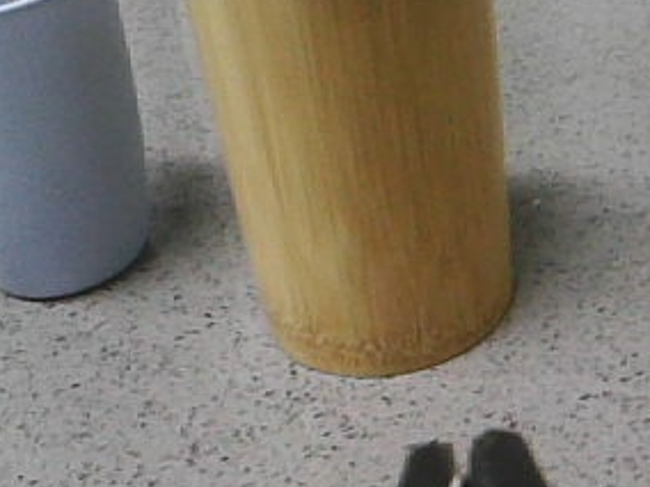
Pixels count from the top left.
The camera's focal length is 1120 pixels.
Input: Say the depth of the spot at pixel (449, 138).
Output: Roughly 28.9 cm.
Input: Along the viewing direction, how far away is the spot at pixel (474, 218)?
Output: Roughly 30.8 cm.
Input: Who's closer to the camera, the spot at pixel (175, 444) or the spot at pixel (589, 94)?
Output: The spot at pixel (175, 444).
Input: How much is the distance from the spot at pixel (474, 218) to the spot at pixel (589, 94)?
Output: Roughly 17.3 cm.
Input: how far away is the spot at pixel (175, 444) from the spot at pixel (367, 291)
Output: Roughly 6.8 cm.
